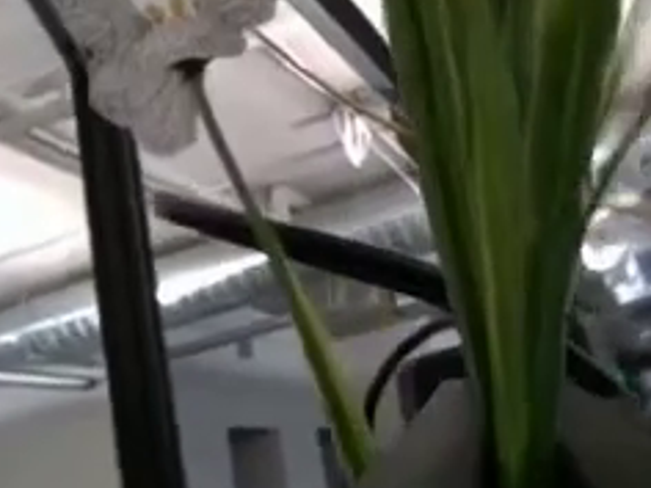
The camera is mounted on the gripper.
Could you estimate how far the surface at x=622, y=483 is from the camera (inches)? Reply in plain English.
The distance from the camera to the surface at x=622, y=483 is 2.9 inches.
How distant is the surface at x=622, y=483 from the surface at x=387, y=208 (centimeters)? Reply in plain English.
A straight line from the surface at x=387, y=208 to the surface at x=622, y=483 would be 477.1 centimeters long.
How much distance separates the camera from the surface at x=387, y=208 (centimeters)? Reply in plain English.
The depth of the surface at x=387, y=208 is 482.9 centimeters.
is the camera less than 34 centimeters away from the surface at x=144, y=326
no
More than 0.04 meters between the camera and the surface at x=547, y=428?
yes
